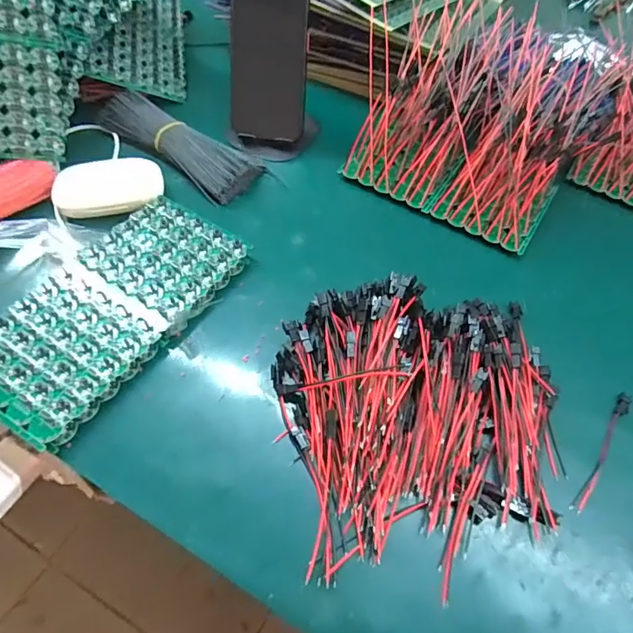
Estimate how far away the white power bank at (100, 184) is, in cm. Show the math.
Edge pixels: (50, 196), (164, 180)
Actual size ~ 10.7 cm
Size in the image = sqrt((164 - 50)**2 + (196 - 180)**2) = 115 px
Focal length ~ 490 px
Distance = focal length * actual size / size in the image = 490 * 10.7 / 115 = 45.6 cm
